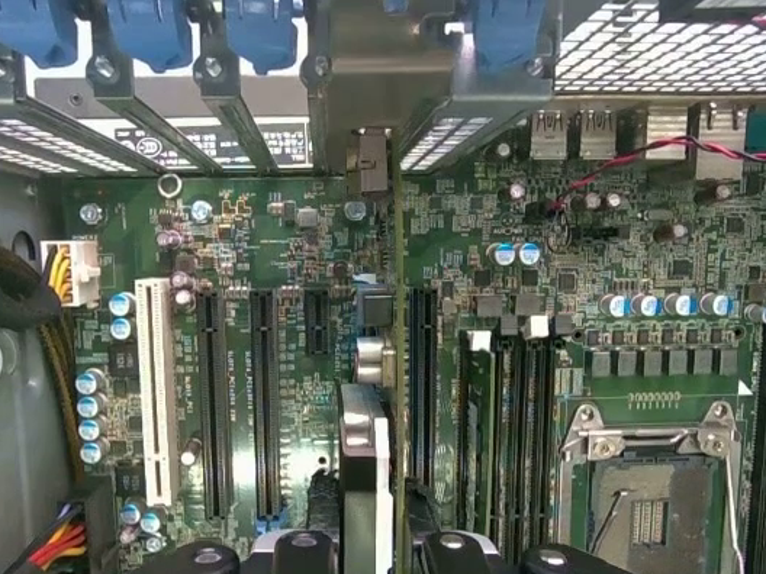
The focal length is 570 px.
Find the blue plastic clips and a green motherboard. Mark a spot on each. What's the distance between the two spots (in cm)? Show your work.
Blue plastic clips: at (153, 9), depth ≈ 9.1 cm
Green motherboard: at (601, 286), depth ≈ 22.5 cm
Gap across the image ≈ 13.9 cm
Depth gap = 22.5 - 9.1 = 13.4 cm
Straight-line distance = √(gap across the image² + depth gap²) = √(13.9² + 13.4²) = 19.3 cm
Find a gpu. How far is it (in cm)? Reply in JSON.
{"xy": [367, 473], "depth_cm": 13.6}
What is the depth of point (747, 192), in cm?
22.2
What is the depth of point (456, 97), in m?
0.111
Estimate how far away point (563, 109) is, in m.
0.196
